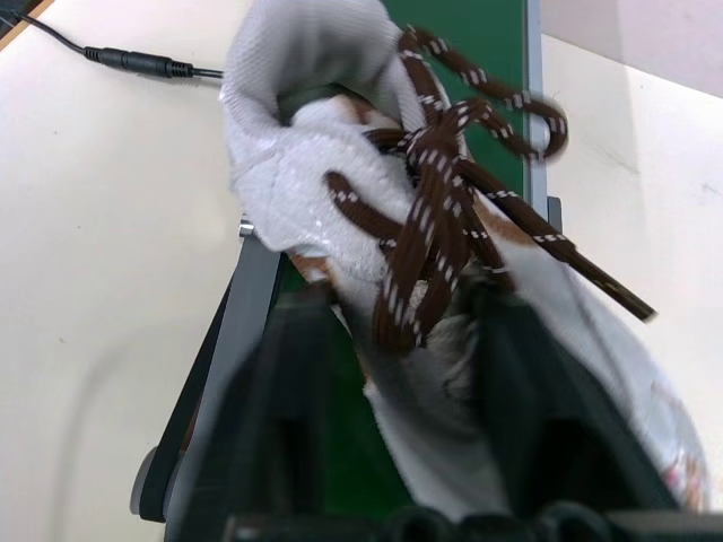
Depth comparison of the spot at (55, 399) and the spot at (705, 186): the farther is the spot at (705, 186).
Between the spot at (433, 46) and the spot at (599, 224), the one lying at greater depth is the spot at (599, 224).
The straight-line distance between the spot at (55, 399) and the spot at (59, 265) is 2in.
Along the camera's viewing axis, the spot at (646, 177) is 10in out.
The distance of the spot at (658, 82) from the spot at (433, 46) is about 10in.
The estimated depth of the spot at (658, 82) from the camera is 12in.
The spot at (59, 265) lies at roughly 8in from the camera.
